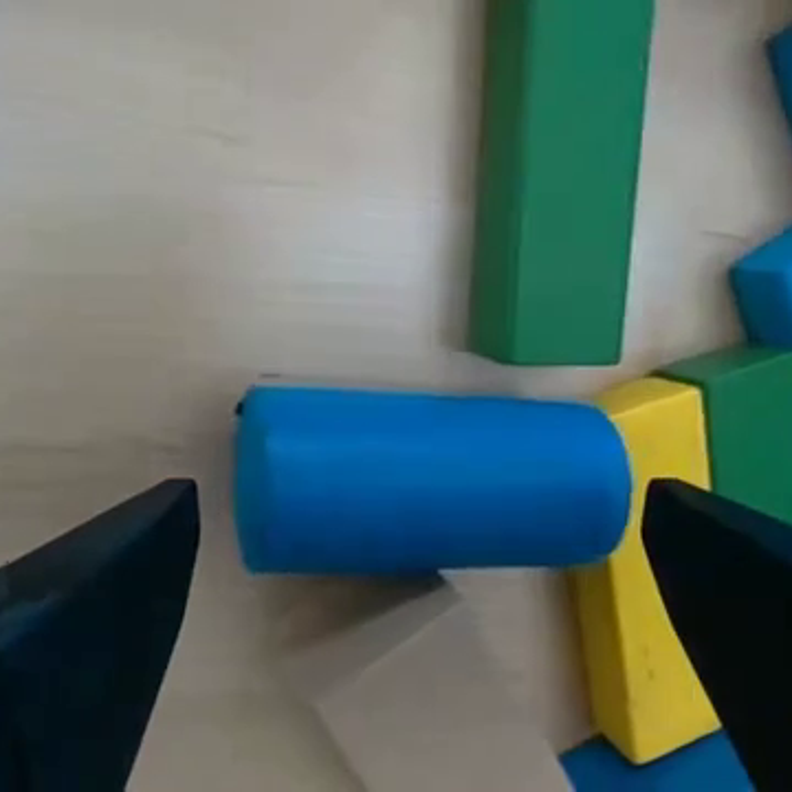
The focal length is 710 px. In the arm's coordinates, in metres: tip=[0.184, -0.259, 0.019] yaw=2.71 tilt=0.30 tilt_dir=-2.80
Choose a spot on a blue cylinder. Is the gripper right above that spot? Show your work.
Blue cylinder: at (432, 482)
Spot straight below the gripper: (426, 511)
Offset right in the picture ≈ 0.000 m
Offset up in the picture ≈ 0.004 m
Picture right, in the arm's axes = (cos(yaw), sin(yaw)) = (cos(2.71), sin(2.71)) = (-0.908, 0.418)
Picture up, in the arm's axes = (-sin(yaw), cos(yaw)) = (-0.418, -0.908)
Move = offset right × picture right + offset up × picture up = 0.000 × (-0.908, 0.418) + 0.004 × (-0.418, -0.908) = (-0.002, -0.004) m
Target = tip + move = (0.184, -0.259) + (-0.002, -0.004) = (0.182, -0.263) m
Distance to move = √((-0.002)² + (-0.004)²) = 0.004 m
Lined up (within 0.02 m)? 0.004 < 0.02, so yes
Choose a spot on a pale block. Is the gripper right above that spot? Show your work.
Pale block: at (394, 680)
Spot straight below the gripper: (426, 511)
Offset right in the picture ≈ -0.004 m
Offset up in the picture ≈ -0.029 m
Picture right, in the arm's axes = (cos(yaw), sin(yaw)) = (cos(2.71), sin(2.71)) = (-0.908, 0.418)
Picture up, in the arm's axes = (-sin(yaw), cos(yaw)) = (-0.418, -0.908)
Move = offset right × picture right + offset up × picture up = -0.004 × (-0.908, 0.418) + (-0.029) × (-0.418, -0.908) = (0.016, 0.025) m
Target = tip + move = (0.184, -0.259) + (0.016, 0.025) = (0.200, -0.234) m
Distance to move = √(0.016² + 0.025²) = 0.030 m
Lined up (within 0.02 m)? 0.030 ≥ 0.02, so no
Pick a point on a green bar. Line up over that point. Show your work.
Green bar: at (557, 177)
Spot straight below the gripper: (426, 511)
Offset right in the picture ≈ 0.027 m
Offset up in the picture ≈ 0.052 m
Picture right, in the arm's axes = (cos(yaw), sin(yaw)) = (cos(2.71), sin(2.71)) = (-0.908, 0.418)
Picture up, in the arm's axes = (-sin(yaw), cos(yaw)) = (-0.418, -0.908)
Move = offset right × picture right + offset up × picture up = 0.027 × (-0.908, 0.418) + 0.052 × (-0.418, -0.908) = (-0.046, -0.036) m
Target = tip + move = (0.184, -0.259) + (-0.046, -0.036) = (0.138, -0.295) m
Distance to move = √((-0.046)² + (-0.036)²) = 0.058 m
Already lined up (within 0.02 m)? 0.058 ≥ 0.02, so no
